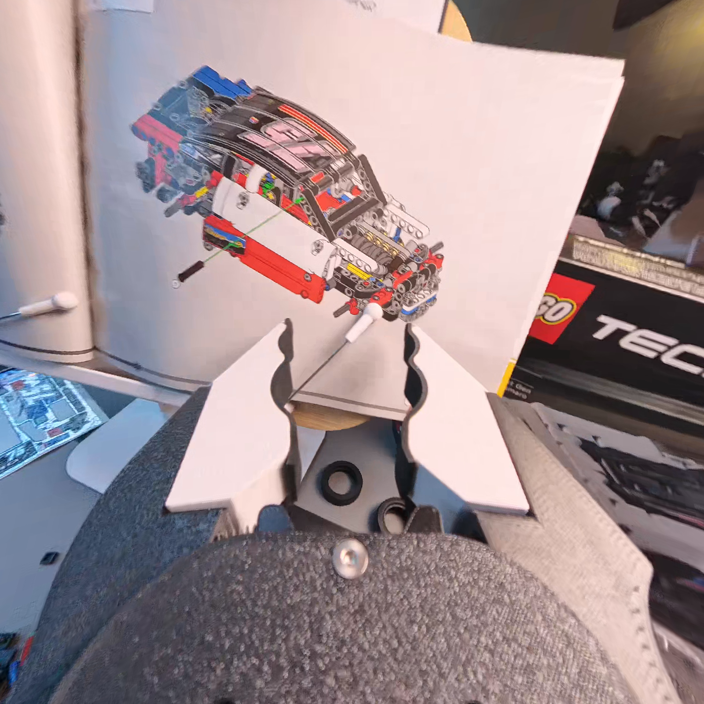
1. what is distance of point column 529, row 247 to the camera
0.15 metres
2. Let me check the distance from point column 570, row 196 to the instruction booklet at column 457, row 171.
0.06 metres
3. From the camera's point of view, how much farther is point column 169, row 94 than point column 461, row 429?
0.06 metres
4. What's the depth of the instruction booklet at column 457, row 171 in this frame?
0.14 metres
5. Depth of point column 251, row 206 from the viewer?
0.15 metres
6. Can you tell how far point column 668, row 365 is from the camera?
0.16 metres
